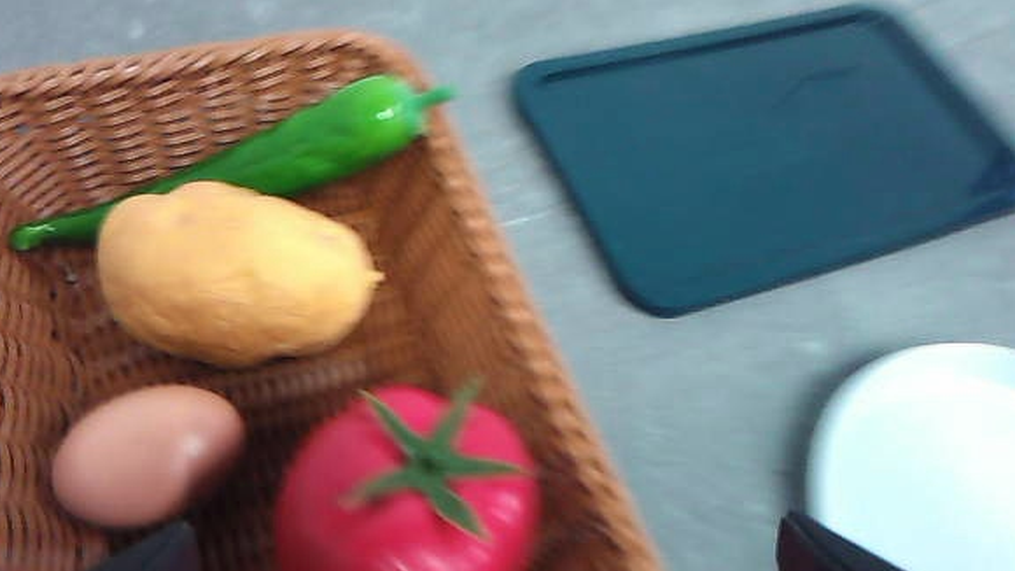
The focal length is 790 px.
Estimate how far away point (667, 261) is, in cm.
37.8
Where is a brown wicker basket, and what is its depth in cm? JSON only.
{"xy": [6, 330], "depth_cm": 27.7}
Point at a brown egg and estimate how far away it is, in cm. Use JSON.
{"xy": [147, 454], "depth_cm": 25.4}
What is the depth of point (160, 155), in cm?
33.8
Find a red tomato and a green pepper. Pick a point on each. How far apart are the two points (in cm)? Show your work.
Red tomato: at (410, 521), depth: about 22.1 cm
Green pepper: at (270, 156), depth: about 31.6 cm
Offset across the image: about 14.0 cm
Depth offset = 31.6 - 22.1 = 9.5 cm
Straight-line distance = sqrt(offset across the image^2 + depth offset^2) = sqrt(14.0^2 + 9.5^2) = 16.9 cm
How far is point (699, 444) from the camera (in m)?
0.338
